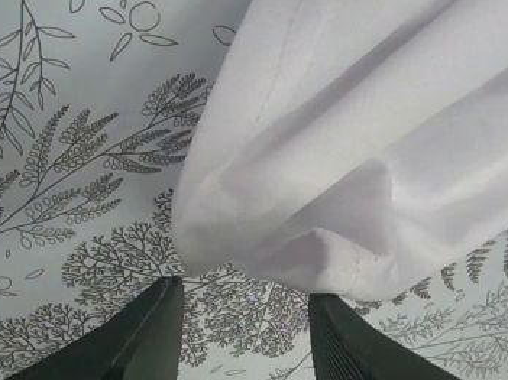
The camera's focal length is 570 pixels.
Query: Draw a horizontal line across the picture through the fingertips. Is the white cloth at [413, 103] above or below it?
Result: Above
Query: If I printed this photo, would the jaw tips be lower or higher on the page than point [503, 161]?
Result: Lower
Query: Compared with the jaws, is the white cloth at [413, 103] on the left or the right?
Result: Right
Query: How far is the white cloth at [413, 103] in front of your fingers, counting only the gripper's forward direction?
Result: 1.4 in
